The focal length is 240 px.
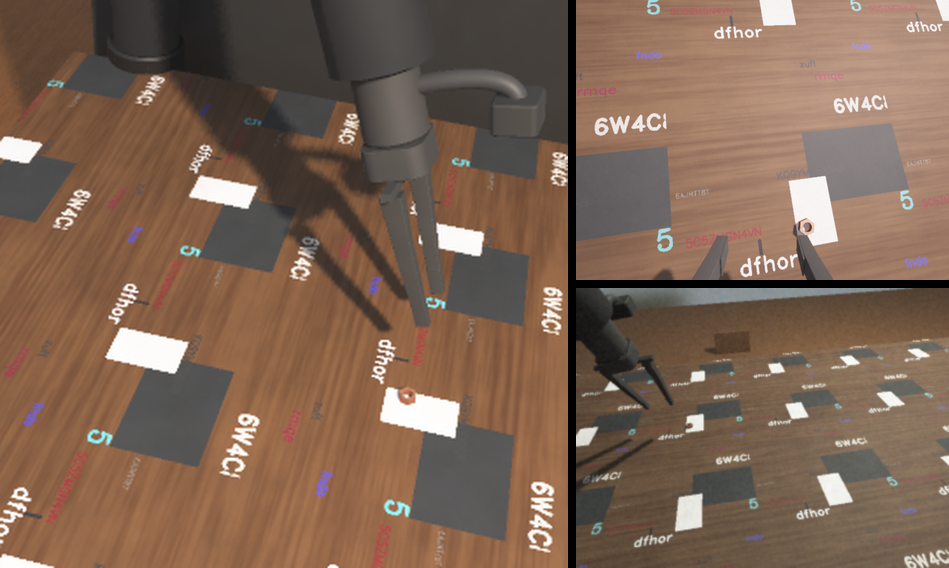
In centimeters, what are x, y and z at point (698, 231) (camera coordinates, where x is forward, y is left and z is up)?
(20.6, 5.5, -7.8)

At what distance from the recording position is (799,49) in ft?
0.860

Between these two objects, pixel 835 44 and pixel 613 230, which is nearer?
pixel 613 230

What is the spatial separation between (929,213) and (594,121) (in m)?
0.329

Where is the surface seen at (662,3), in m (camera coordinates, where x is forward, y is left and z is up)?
(0.252, 0.105, 0.143)

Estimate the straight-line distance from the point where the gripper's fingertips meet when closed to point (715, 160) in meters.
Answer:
0.093

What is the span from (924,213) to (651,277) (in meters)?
0.256

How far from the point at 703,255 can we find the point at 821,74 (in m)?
0.209

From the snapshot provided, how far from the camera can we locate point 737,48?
0.827 ft

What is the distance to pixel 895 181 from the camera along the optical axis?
0.793ft

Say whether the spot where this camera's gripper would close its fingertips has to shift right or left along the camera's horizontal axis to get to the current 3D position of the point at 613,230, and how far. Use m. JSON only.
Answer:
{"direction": "left", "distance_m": 0.122}

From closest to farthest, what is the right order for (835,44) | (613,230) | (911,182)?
(613,230) < (911,182) < (835,44)

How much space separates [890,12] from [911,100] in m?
0.115

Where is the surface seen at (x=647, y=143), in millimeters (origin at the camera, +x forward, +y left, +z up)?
(217, 103, -3)

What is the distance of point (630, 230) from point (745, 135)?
12.6 cm

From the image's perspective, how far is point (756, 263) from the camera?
0.677 feet

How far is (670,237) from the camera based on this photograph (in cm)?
20.2

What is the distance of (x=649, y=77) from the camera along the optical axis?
0.232 m

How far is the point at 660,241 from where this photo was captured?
20.0 cm

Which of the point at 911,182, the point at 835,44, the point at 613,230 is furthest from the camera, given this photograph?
the point at 835,44

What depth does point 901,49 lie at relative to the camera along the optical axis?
0.281 m

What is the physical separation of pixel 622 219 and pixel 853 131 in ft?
0.748

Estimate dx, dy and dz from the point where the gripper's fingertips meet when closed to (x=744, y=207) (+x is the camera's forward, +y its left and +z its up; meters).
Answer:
(0.061, 0.016, 0.006)

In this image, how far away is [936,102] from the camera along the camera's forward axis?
271mm

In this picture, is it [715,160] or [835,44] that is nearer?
[715,160]
